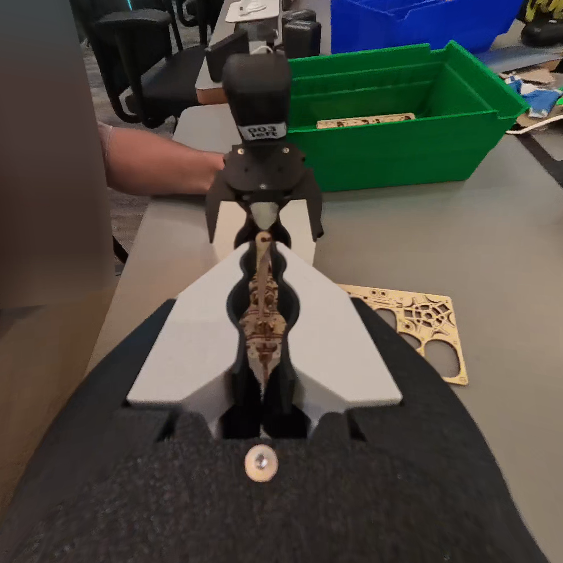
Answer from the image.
Query: does the point at (487, 51) sit closer to the lens than the point at (282, 289) does
Yes or no?
Result: no
Query: Report the depth value at the point at (376, 193). Use mm.
Result: 397 mm
Query: For this image, determine the depth of the point at (506, 440). Use mm.
Result: 233 mm
